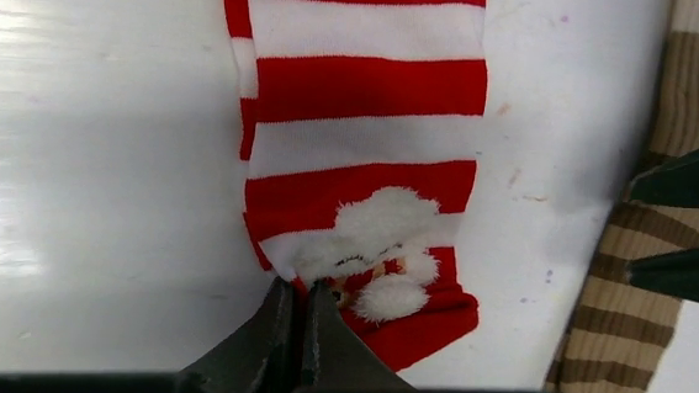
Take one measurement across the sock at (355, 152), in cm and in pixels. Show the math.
True span ≈ 6.9 cm
Opposite edges: (241, 152), (462, 152)
Apparent span = 462 − 241 = 221 px
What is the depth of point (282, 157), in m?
0.136
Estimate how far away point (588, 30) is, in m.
0.183
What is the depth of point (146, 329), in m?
0.139
